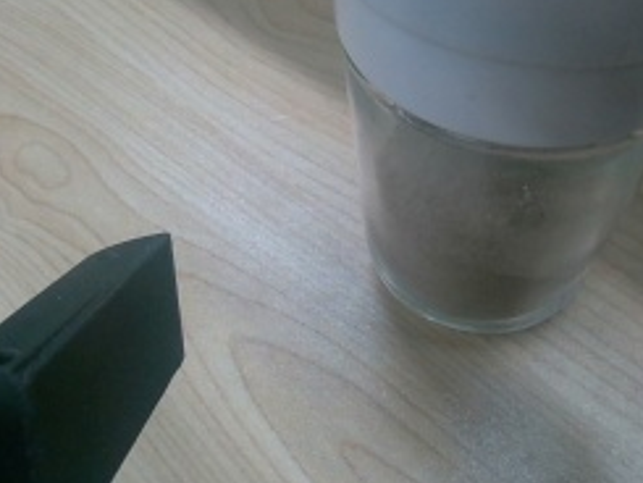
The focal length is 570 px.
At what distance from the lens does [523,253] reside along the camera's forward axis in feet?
0.27

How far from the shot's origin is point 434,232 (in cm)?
8.2

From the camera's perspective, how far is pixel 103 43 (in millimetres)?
165

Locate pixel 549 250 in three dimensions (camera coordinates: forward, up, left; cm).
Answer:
(8.1, -0.1, -3.4)

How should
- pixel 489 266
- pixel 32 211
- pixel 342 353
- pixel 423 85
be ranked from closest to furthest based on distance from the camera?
pixel 423 85
pixel 489 266
pixel 342 353
pixel 32 211

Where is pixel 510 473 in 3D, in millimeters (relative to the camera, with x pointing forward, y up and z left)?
(95, -39, -32)

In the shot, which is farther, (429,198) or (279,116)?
(279,116)

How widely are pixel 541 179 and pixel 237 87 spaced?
0.331 feet

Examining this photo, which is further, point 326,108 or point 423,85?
point 326,108

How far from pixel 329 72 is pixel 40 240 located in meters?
0.08

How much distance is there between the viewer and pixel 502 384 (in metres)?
0.10

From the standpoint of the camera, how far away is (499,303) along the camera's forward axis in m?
0.10

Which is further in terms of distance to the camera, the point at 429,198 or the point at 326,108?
the point at 326,108

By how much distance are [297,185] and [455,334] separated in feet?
0.16

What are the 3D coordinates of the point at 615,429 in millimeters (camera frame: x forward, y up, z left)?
(95, -33, -51)

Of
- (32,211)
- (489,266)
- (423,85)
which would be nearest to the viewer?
(423,85)

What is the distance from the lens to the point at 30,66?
163 millimetres

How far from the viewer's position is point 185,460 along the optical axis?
104mm

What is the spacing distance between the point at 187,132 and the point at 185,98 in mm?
12

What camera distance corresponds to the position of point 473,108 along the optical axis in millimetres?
59

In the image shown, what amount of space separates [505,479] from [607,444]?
19 millimetres

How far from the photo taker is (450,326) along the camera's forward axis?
10.7 centimetres

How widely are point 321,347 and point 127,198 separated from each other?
5.9 cm
